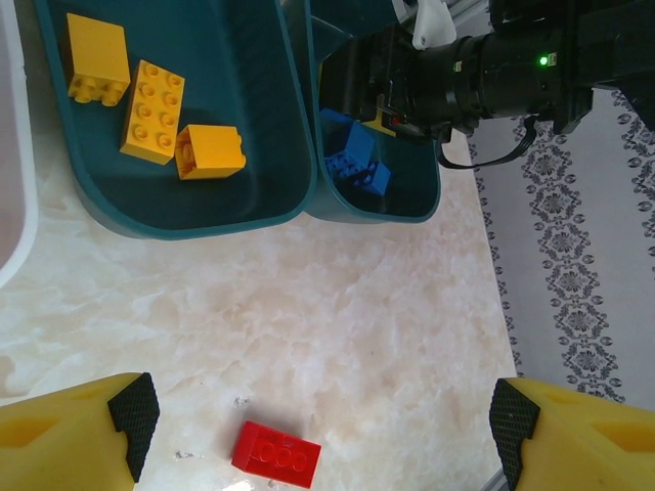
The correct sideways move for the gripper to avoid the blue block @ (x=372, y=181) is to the left.
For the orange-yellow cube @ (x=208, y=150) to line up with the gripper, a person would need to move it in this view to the right.
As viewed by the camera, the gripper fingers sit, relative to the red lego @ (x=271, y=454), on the right.
